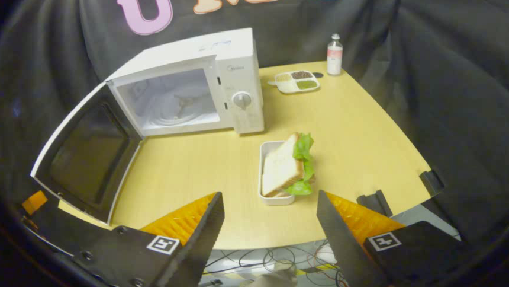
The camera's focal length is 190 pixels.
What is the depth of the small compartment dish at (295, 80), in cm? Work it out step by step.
Actual span: about 16.9 cm
Opposite edges: (274, 83), (317, 79)
Span in the image = sqrt((317 - 274)^2 + (83 - 79)^2) = 43 px
Depth = focal length * actual span / span in the image = 190 * 16.9 / 43 = 74.7 cm
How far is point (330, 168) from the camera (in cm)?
40.3
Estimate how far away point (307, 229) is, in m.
0.29
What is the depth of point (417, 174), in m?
0.34
